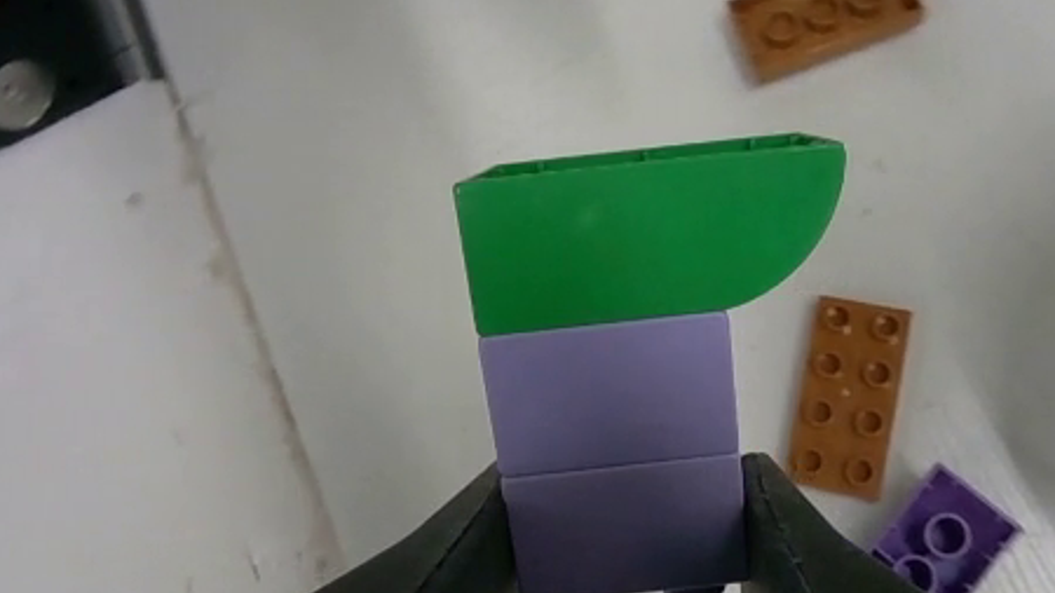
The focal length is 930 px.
Operator: Would a rightward swipe starting at the lilac brick at (631,392), as seen by the camera, head toward the purple brick at (950,533)?
Robot: yes
Operator: Suppose the lilac brick at (631,392) exactly fills one box and the orange plate at (856,1) exactly fills another. Which box holds the lilac brick at (631,392), the bigger box or the smaller box?
Robot: the smaller box
Operator: Suppose the purple brick at (950,533) were placed in the lilac brick at (631,392)'s spot. Would it appear larger in the camera image than it does now?
Robot: yes
Operator: In a mirror-image copy of this picture, where would the purple brick at (950,533) be relative to the lilac brick at (631,392): right or left?
Robot: left
Operator: Would the lilac brick at (631,392) have a smaller row number than the purple brick at (950,533) in an image array where row 0 is the top?
Robot: yes
Operator: Which of the lilac brick at (631,392) or the purple brick at (950,533) would a ball rolled straight from the camera at constant speed take longer to hit, if aimed at each in turn?
Robot: the purple brick
